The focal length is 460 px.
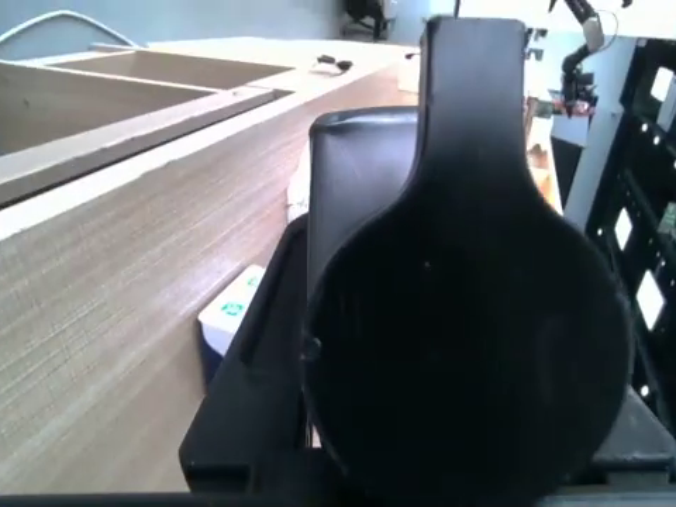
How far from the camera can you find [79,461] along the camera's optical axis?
0.312 meters

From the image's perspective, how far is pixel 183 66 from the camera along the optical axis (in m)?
0.974

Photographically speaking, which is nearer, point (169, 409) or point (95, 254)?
point (95, 254)

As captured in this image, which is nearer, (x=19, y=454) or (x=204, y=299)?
(x=19, y=454)

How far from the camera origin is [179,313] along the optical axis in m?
0.383

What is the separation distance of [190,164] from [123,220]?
0.240ft

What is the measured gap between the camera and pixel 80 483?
1.038 ft

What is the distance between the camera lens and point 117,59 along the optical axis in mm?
993

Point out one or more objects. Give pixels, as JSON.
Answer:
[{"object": "packet", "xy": [466, 338]}]

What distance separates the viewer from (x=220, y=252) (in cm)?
42.1

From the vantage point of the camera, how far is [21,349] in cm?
25.3

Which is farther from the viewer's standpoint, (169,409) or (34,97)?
(34,97)

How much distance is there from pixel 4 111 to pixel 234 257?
0.685 metres

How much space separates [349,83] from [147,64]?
587mm

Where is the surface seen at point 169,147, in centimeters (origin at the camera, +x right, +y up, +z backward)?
(-12.3, 7.9, -34.3)

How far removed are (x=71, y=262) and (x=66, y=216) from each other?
0.093 feet

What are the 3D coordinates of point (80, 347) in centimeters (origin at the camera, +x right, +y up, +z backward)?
(-16.0, -5.8, -29.1)

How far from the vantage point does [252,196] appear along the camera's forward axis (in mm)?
454
